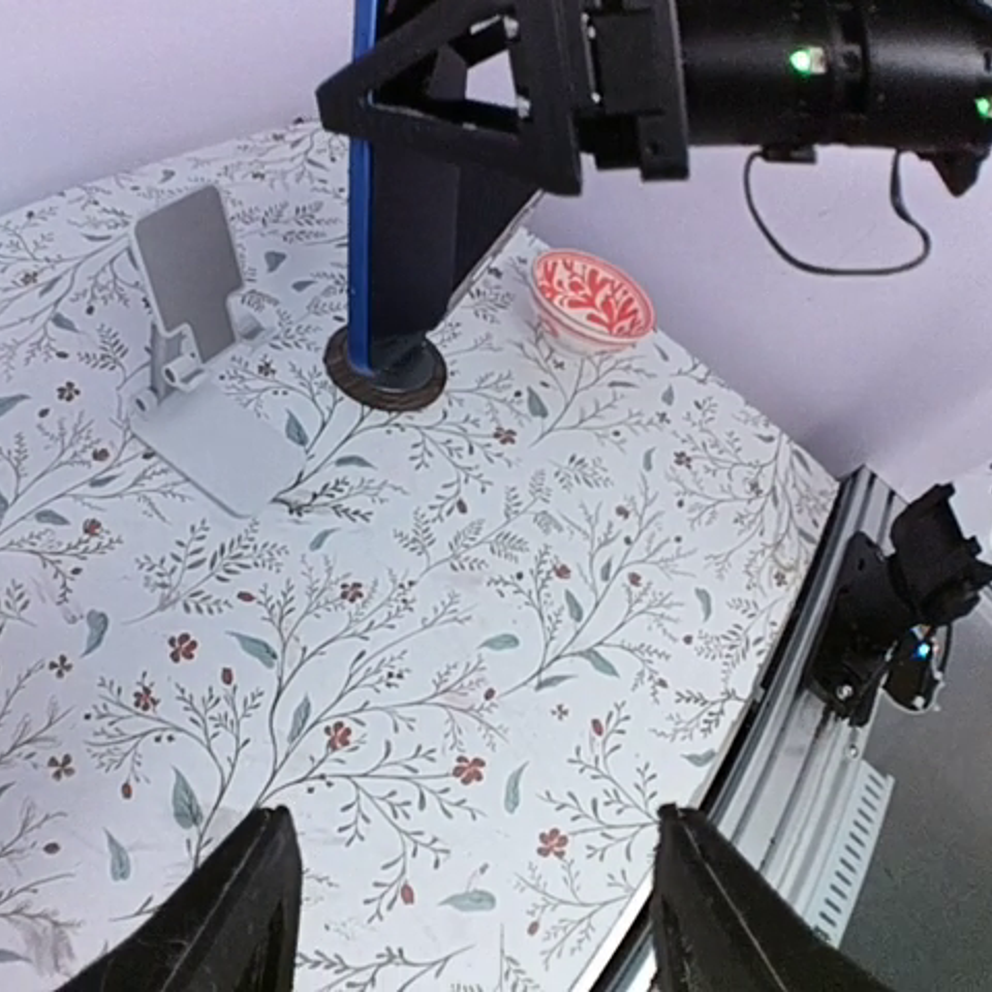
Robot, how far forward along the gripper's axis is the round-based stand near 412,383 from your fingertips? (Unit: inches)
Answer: About 17.0 in, forward only.
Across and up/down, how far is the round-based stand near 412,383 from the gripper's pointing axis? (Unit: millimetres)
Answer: The gripper should go 47 mm to the left and 64 mm down.
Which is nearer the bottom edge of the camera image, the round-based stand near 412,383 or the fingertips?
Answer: The fingertips are closer to the bottom edge than the round-based stand near 412,383.
